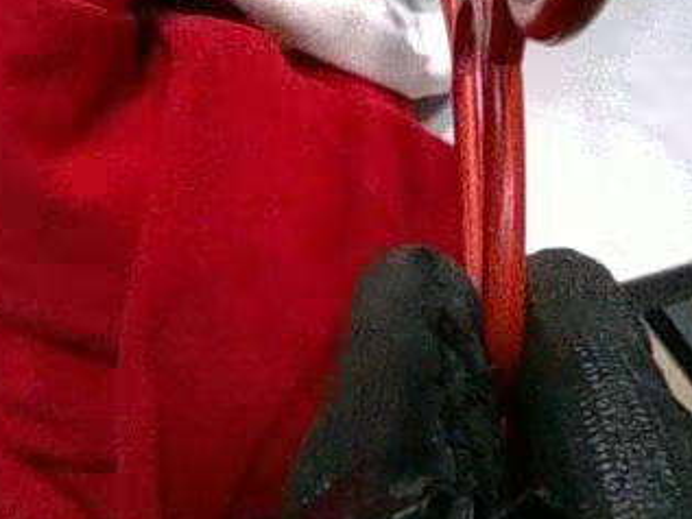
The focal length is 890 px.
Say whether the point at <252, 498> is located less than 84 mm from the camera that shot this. No.
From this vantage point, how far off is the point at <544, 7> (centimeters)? Its depth is about 6.1 cm.
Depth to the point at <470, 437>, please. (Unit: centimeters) About 6.6 cm from the camera.
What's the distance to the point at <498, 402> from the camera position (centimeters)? It's about 7.4 cm away.
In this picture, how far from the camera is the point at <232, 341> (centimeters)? Estimated at 14.7 cm.
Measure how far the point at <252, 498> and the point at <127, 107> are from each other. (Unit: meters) Close to 0.068 m.
